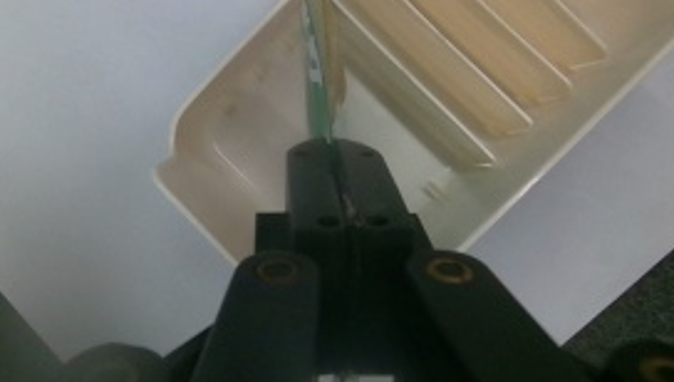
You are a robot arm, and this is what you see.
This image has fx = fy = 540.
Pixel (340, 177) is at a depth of 120 millimetres.
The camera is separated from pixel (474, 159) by 314 millimetres.
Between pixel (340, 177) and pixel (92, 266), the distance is 274 millimetres.
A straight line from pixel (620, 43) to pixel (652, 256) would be 138 millimetres long.
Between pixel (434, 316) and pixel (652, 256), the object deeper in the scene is pixel (652, 256).
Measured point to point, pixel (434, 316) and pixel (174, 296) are 300 millimetres apart.
